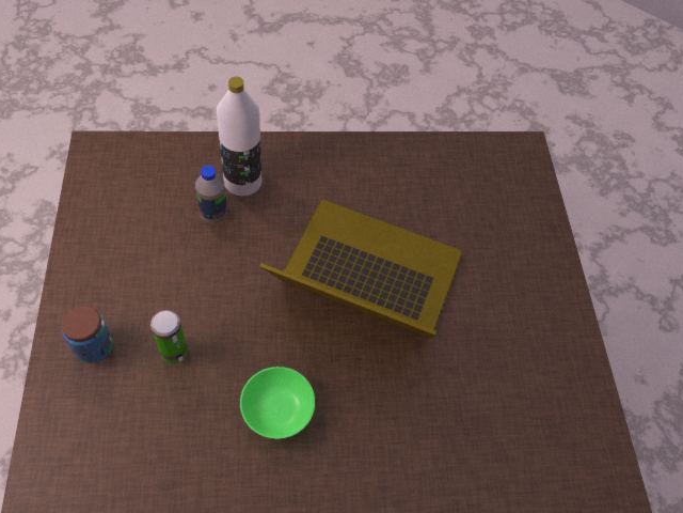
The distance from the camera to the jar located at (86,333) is 4.2 feet.
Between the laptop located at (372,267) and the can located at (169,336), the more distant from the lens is the laptop.
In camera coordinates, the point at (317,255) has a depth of 5.0 feet.
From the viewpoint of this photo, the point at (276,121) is 8.4 feet away.
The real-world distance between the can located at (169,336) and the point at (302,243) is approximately 1.3 feet.
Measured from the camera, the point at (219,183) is 4.8 feet away.
